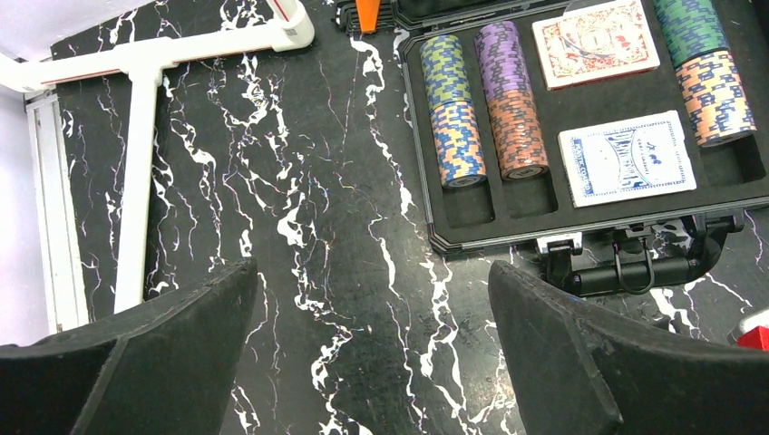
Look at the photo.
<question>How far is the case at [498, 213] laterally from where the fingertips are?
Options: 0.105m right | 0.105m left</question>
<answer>0.105m right</answer>
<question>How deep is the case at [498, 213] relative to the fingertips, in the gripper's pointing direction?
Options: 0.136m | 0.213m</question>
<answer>0.136m</answer>
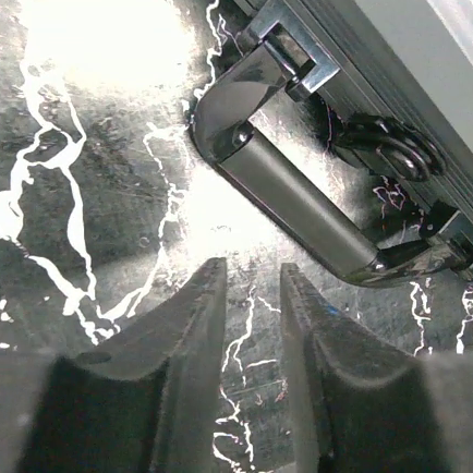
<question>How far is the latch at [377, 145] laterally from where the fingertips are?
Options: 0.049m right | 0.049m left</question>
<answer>0.049m right</answer>
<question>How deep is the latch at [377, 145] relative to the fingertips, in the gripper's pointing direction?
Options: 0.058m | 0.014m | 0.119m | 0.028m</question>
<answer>0.058m</answer>
